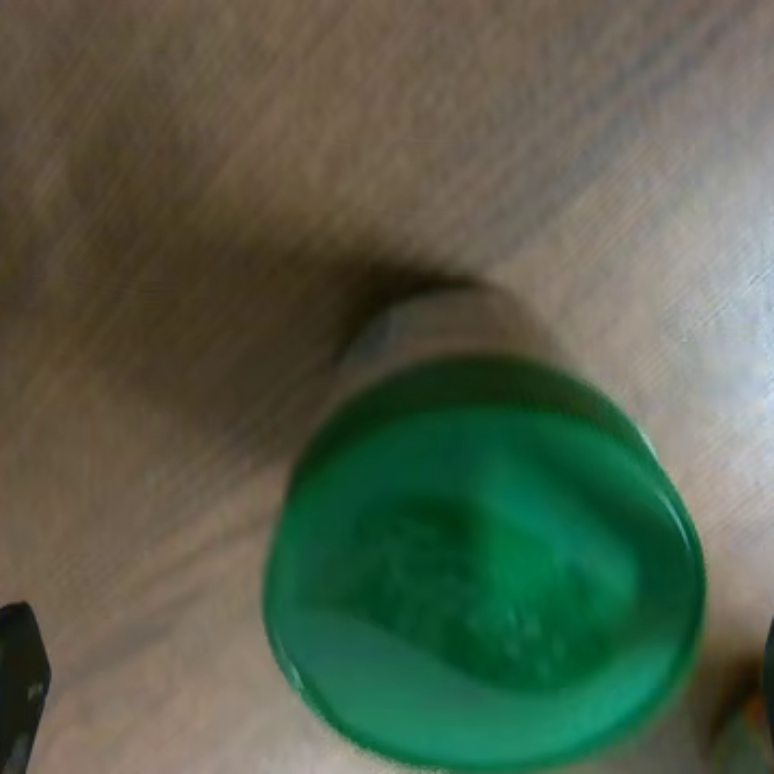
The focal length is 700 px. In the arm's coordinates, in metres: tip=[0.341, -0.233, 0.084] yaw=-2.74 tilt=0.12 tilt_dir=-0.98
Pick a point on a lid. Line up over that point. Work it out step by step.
Lid: at (480, 564)
Where the gripper would land: (412, 615)
Offset right in the picture ≈ 0.009 m
Offset up in the picture ≈ 0.009 m
Picture right, in the arm's axes = (cos(yaw), sin(yaw)) = (cos(-2.74), sin(-2.74)) = (-0.920, -0.391)
Picture up, in the arm's axes = (-sin(yaw), cos(yaw)) = (0.391, -0.920)
Move = offset right · picture right + offset up · picture up = 0.009 · (-0.920, -0.391) + 0.009 · (0.391, -0.920) = (-0.005, -0.012) m
Target = tip + move = (0.341, -0.233) + (-0.005, -0.012) = (0.336, -0.245) m
Distance to move = √((-0.005)² + (-0.012)²) = 0.013 m
Already lined up (within 0.02 m)? 0.013 < 0.02, so yes
